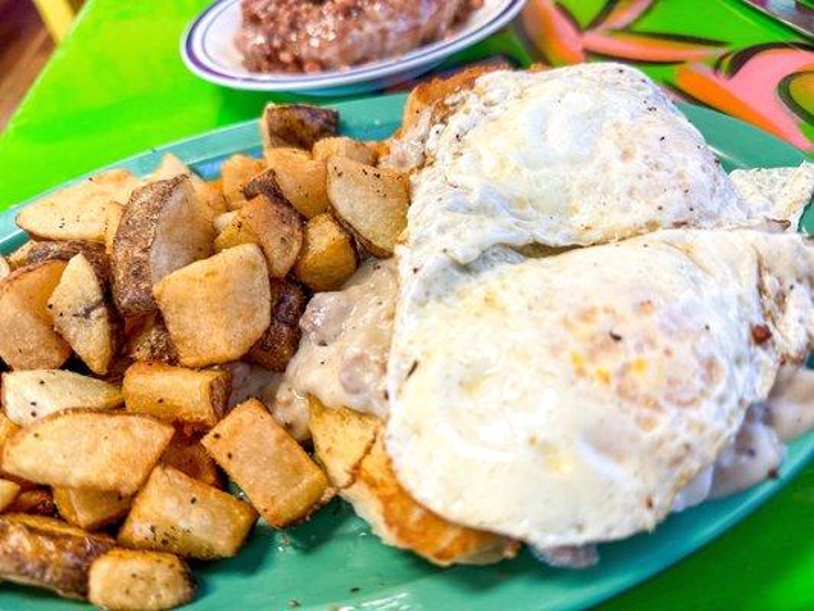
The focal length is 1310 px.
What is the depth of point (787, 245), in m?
0.335
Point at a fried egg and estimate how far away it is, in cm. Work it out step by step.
Position in the image: (588, 378)
Opposite edges: (393, 457), (811, 286)
Apparent size = √((811 − 393)² + (457 − 286)²) = 452 px
Physical size ≈ 10.5 cm
Distance from the camera = focal length × physical size / apparent size = 1310 × 10.5 / 452 = 30.4 cm
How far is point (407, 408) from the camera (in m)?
0.310
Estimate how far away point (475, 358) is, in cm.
30.9
